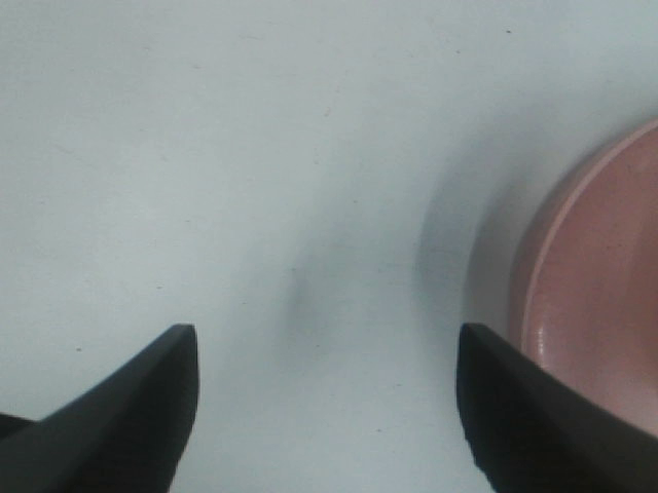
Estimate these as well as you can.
hmm, the pink plate at (596, 309)... left of my hand or right? -> Right
Along the gripper's pointing direction, how far is the fingertip plane from the pink plate at (596, 309)? -> Around 105mm
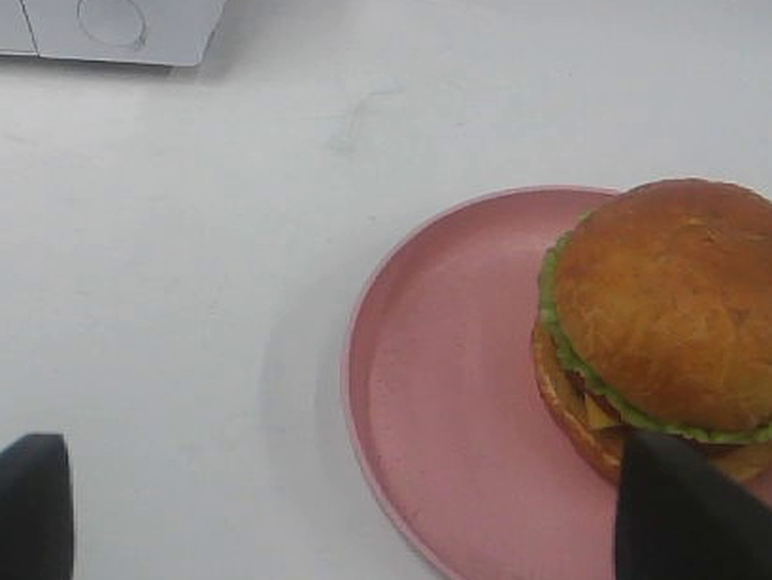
hmm, the burger at (695, 307)... left of my hand or right? -> Right
Along the gripper's pointing direction, how far is the fingertip plane from the burger at (695, 307)? -> Around 183mm
